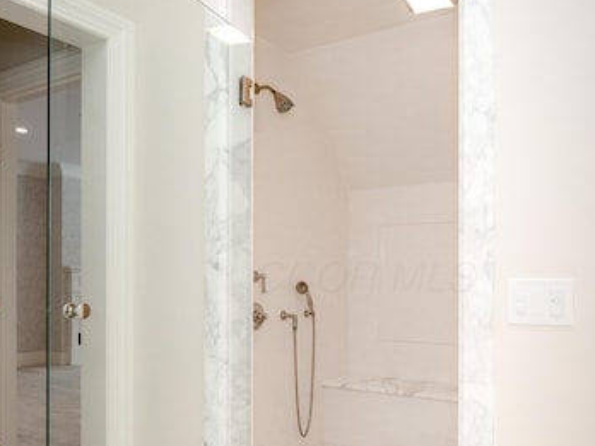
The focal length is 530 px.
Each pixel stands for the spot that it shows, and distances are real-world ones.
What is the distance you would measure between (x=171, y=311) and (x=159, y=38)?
931 millimetres

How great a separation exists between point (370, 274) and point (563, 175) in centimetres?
245

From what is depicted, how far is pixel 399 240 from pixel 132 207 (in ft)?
7.14

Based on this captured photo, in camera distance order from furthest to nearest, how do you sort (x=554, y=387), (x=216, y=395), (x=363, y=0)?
(x=363, y=0) → (x=216, y=395) → (x=554, y=387)

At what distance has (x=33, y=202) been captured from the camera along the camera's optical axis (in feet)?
8.91

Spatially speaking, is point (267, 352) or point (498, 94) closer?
point (498, 94)

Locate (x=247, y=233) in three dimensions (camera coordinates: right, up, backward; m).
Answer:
(-0.19, -0.05, -2.11)

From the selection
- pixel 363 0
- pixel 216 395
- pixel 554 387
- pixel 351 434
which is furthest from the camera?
pixel 351 434

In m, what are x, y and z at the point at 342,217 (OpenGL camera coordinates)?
(0.34, 0.03, -3.80)

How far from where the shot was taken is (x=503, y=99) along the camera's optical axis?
1441 millimetres

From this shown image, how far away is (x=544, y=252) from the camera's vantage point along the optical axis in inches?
52.7

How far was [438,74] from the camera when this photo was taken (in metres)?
3.04

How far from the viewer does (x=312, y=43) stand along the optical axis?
10.9 ft

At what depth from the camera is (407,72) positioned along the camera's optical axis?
10.2 feet

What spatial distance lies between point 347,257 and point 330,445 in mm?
1303

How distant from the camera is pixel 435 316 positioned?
342 centimetres

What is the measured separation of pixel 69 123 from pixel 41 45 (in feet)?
6.45

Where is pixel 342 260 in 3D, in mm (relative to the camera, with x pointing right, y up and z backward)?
(336, -276, -3783)

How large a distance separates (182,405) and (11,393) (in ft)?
5.64

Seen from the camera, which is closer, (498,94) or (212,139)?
(498,94)

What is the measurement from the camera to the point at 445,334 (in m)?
3.37

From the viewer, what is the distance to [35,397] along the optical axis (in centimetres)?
272
